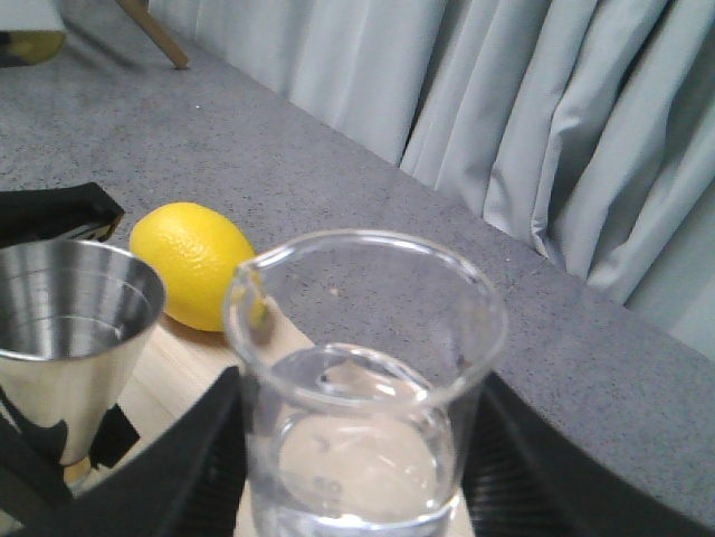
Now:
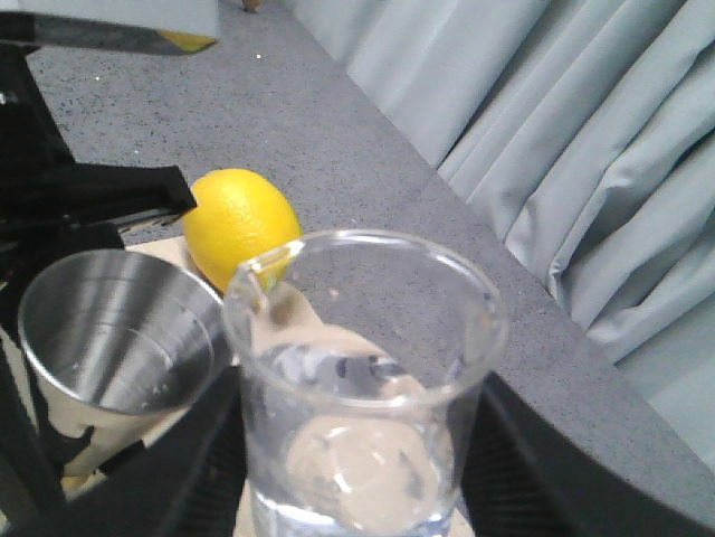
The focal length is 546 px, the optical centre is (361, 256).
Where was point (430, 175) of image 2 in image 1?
[393, 172]
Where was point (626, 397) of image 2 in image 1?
[642, 334]
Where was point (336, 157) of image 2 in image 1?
[293, 178]
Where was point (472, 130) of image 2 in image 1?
[420, 119]
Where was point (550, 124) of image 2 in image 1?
[489, 89]
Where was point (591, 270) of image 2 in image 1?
[571, 218]
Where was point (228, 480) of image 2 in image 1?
on the gripper
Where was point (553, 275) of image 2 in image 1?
[537, 234]
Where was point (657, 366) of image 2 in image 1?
[666, 295]
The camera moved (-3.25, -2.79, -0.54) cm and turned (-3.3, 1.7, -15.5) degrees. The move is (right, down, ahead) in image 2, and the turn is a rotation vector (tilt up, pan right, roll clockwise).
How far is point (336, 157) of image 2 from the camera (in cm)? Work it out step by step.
In image 1: (293, 178)
Lens distortion: small
Without the rotation = (293, 178) rotated by (3.3, -1.7, 15.5) degrees = (304, 128)
Parallax in x = 304 - 336 = -32 px
Pixels from centre = 304 - 361 = -57 px
Depth = (focal length × move right - pixels from centre × move ahead) / parallax = (546 × (-3.25) - (-57) × (-0.54)) / (-32) = (-1774.5 - 30.78) / (-32) = -1805.28 / (-32) = 56.4 cm
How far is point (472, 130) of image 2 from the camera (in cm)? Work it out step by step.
In image 1: (420, 119)
Lens distortion: small
Without the rotation = (420, 119) rotated by (3.3, -1.7, 15.5) degrees = (444, 105)
Parallax in x = 444 - 472 = -28 px
Pixels from centre = 444 - 361 = 83 px
Depth = (focal length × move right - pixels from centre × move ahead) / parallax = (546 × (-3.25) - 83 × (-0.54)) / (-28) = (-1774.5 - (-44.82)) / (-28) = -1729.68 / (-28) = 61.8 cm
